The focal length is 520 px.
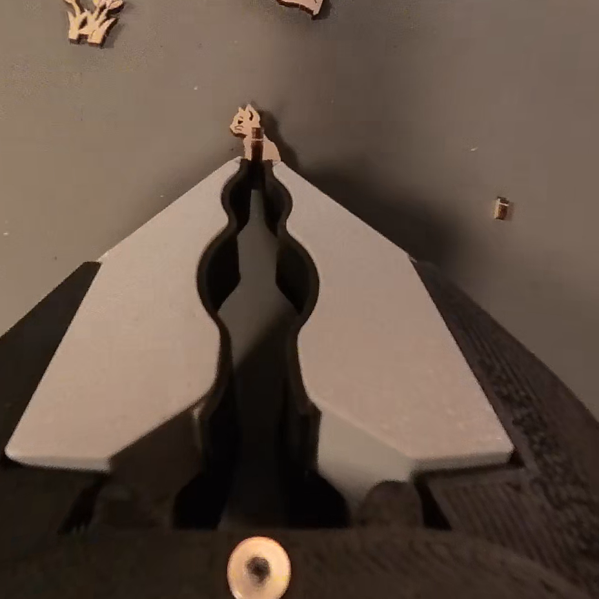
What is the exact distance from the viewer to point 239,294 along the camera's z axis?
148 millimetres

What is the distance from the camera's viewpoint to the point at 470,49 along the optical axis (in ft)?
0.58

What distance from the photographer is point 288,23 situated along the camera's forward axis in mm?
164

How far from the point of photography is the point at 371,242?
103 mm

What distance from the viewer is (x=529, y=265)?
0.17 meters
